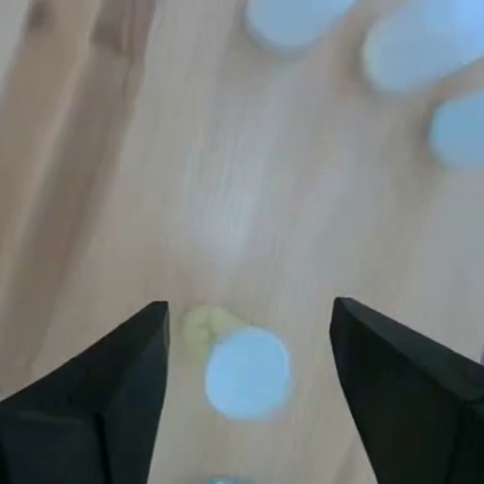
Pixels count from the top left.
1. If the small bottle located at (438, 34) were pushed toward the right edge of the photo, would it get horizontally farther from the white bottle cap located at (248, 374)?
Yes
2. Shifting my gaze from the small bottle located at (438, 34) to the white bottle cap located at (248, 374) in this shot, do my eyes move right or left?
Left
